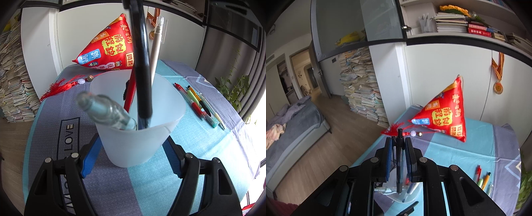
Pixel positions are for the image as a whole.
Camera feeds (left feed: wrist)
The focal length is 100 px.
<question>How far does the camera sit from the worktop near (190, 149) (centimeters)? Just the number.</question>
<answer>13.7</answer>
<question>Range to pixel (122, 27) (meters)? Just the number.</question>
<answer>0.219</answer>
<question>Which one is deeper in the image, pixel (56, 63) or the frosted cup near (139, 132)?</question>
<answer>pixel (56, 63)</answer>
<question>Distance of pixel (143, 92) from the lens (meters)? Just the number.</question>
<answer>0.062</answer>
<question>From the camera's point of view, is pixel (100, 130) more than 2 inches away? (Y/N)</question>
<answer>Y.</answer>
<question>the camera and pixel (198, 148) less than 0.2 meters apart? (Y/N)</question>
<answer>Y.</answer>
